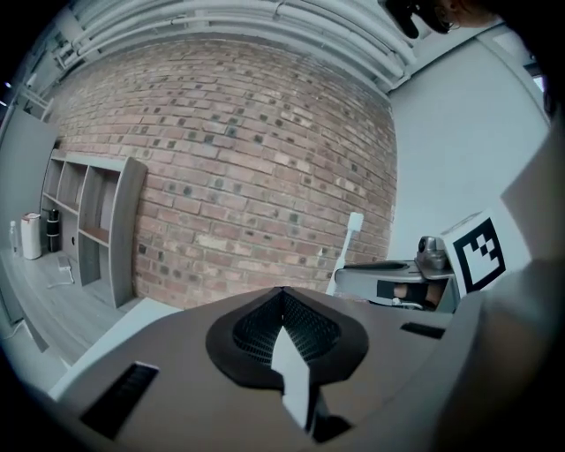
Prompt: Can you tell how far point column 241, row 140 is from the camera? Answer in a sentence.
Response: The distance from the camera to point column 241, row 140 is 19.2 inches.

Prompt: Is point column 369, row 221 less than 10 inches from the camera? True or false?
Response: false

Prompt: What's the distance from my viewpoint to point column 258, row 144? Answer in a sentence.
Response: The distance between the camera and point column 258, row 144 comes out to 19.9 inches.

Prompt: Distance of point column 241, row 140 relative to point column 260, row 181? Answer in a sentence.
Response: The 3D distance between point column 260, row 181 and point column 241, row 140 comes to 7.7 inches.

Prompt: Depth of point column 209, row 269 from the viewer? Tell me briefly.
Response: Point column 209, row 269 sits 19.0 inches from the camera.

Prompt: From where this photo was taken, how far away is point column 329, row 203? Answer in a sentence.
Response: In camera coordinates, point column 329, row 203 has a depth of 23.6 inches.

